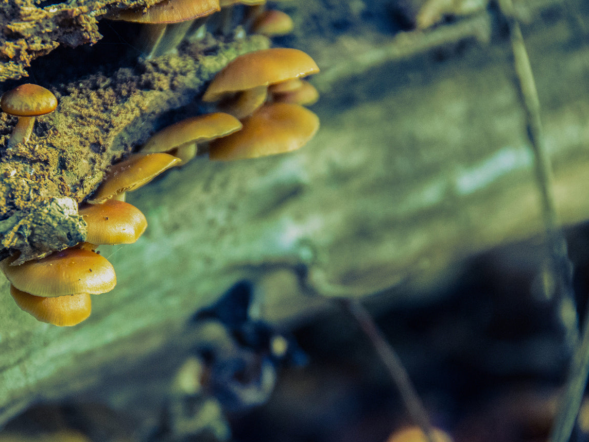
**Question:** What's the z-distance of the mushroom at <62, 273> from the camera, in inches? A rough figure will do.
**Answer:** Roughly 6 inches.

